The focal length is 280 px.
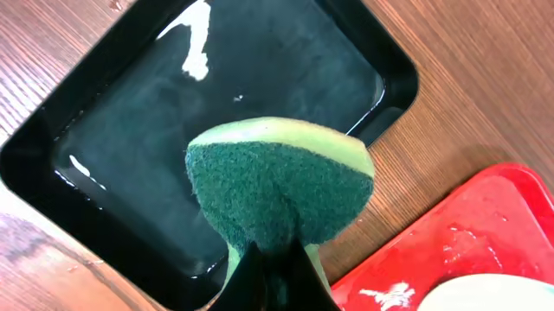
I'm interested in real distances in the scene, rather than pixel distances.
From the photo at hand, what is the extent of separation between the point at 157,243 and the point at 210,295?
0.067 meters

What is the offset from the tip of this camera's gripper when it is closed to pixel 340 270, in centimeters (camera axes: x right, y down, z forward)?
(6.3, 8.0, 18.2)

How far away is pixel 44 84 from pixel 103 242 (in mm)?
136

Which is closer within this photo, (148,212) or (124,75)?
(124,75)

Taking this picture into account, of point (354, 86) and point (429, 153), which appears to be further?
point (429, 153)

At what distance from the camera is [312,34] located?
23.5cm

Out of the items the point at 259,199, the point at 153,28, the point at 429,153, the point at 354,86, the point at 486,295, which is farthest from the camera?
the point at 486,295

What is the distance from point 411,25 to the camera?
245 millimetres

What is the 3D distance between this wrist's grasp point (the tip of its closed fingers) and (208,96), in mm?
173

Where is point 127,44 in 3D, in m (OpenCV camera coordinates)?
(-0.113, -0.084, 0.209)

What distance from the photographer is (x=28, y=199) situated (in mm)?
198

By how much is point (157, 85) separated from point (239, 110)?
7.0 cm

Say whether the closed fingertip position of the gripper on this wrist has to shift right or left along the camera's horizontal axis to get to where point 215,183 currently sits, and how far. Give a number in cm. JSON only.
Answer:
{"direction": "left", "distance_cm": 1.9}

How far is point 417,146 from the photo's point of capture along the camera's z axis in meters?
0.264

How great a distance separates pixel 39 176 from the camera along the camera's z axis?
220 mm

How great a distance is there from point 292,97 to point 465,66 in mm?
164

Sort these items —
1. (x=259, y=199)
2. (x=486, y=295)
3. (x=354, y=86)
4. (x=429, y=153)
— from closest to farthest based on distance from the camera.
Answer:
(x=259, y=199) → (x=354, y=86) → (x=429, y=153) → (x=486, y=295)

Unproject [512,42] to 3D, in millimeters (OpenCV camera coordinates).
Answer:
(216, -105, 256)

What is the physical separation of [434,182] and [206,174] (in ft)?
0.829

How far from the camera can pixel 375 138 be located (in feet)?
0.712

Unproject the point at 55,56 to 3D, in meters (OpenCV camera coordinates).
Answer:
(-0.177, -0.080, 0.222)

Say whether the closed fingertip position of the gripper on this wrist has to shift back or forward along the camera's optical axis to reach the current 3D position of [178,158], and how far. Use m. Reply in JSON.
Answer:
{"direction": "forward", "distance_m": 0.146}

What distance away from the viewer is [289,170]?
84 millimetres

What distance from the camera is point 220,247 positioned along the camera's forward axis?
25.9 centimetres

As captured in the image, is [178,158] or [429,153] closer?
[178,158]

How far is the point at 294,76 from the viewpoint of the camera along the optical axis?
0.784 feet

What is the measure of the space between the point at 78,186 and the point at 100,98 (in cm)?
7.7
